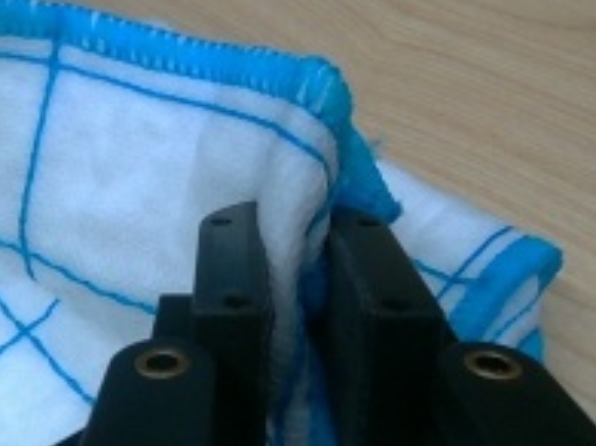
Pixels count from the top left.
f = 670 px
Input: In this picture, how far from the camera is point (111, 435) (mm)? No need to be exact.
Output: Roughly 58 millimeters from the viewpoint.
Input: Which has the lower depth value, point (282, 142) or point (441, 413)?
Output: Should be point (441, 413).
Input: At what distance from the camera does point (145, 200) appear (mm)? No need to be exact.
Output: Looks like 107 millimeters.
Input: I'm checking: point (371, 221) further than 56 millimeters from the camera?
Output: Yes
